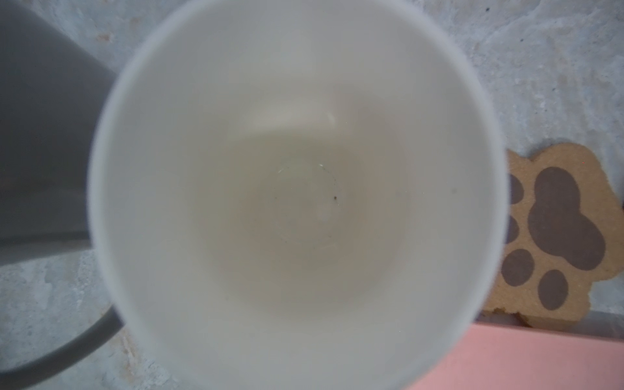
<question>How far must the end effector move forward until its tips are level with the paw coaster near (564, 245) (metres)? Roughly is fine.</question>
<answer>0.05</answer>
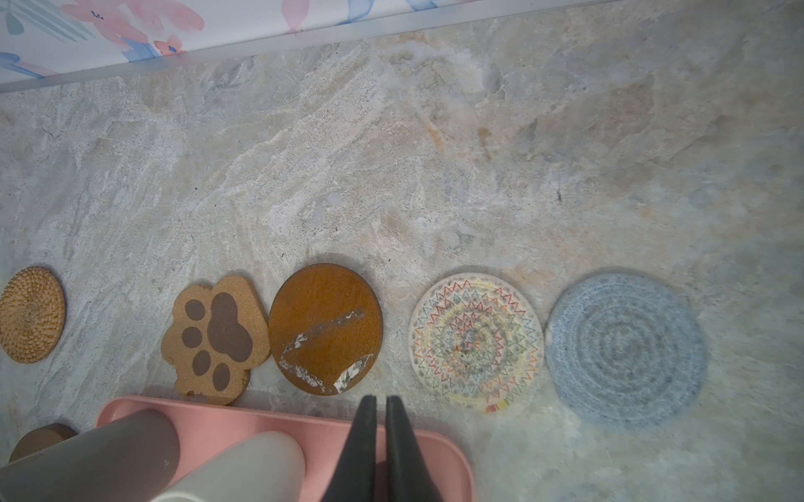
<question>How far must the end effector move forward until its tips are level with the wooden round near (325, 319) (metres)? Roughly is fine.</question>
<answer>0.14</answer>
